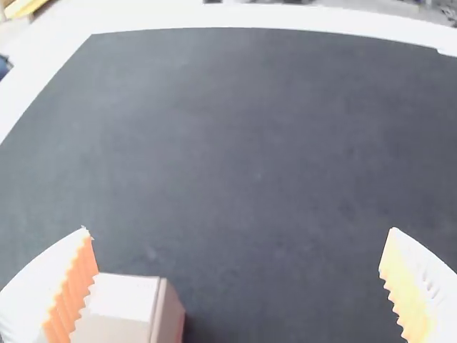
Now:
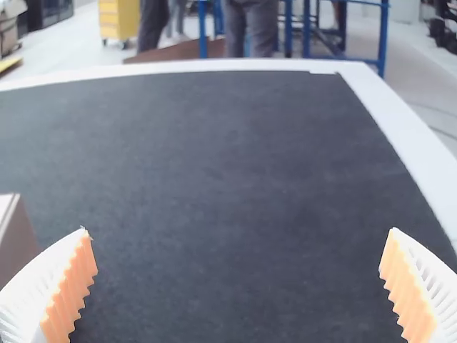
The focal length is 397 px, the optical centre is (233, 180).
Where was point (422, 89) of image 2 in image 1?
out of view
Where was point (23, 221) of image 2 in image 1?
[169, 298]
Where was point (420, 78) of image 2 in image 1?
out of view
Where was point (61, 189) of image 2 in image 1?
[194, 211]
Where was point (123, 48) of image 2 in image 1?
out of view
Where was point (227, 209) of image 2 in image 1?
[356, 264]
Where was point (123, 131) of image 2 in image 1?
[255, 128]
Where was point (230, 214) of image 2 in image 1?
[358, 271]
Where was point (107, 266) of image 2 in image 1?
[245, 322]
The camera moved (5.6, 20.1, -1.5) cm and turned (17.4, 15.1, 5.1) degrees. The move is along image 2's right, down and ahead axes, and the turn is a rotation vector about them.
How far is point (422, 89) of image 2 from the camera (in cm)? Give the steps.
In image 1: out of view, so can't triangulate
Estimated depth ≈ 344.3 cm
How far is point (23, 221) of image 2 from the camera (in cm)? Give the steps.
In image 1: (169, 298)
Lens distortion: too large to triangulate
Estimated depth ≈ 32.1 cm
